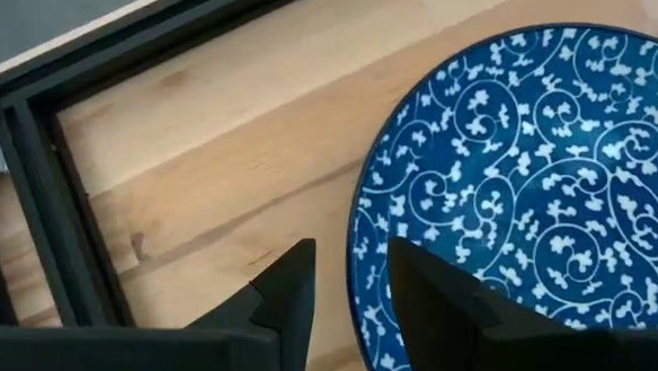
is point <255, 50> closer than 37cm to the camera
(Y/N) Y.
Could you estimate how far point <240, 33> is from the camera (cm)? 20.1cm.
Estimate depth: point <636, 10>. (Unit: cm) 19.8cm.
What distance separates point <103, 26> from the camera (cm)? 18.7cm.
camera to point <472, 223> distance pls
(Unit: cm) 17.3cm.
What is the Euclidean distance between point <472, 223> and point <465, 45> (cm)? 9.6cm.
